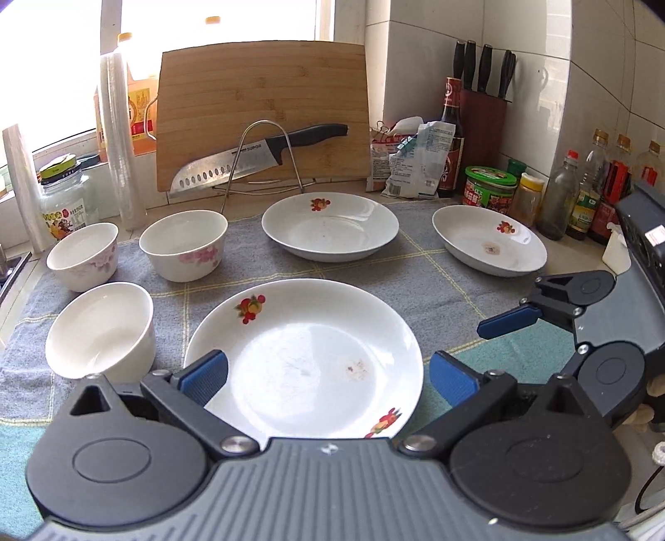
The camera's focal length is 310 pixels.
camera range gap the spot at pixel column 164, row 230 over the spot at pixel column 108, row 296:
107 millimetres.
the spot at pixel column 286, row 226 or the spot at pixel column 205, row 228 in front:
The spot at pixel column 205, row 228.
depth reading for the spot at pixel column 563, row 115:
385 millimetres.
